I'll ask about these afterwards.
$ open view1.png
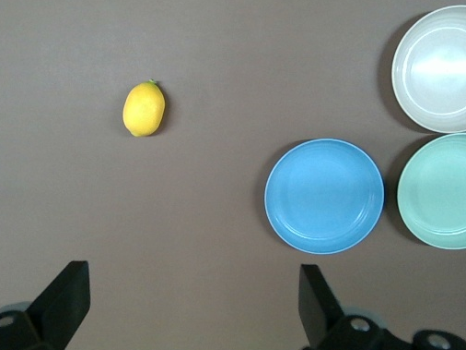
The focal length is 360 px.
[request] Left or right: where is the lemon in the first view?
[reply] left
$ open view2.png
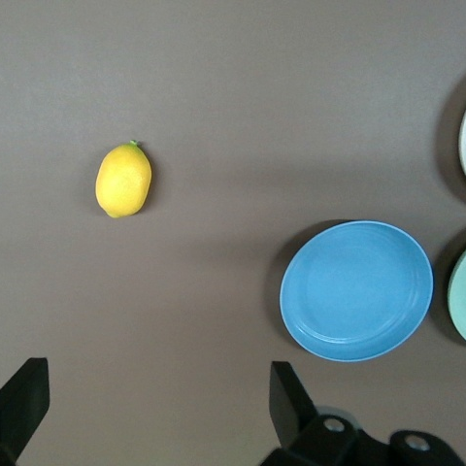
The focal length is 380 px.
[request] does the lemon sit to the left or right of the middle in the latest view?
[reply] left
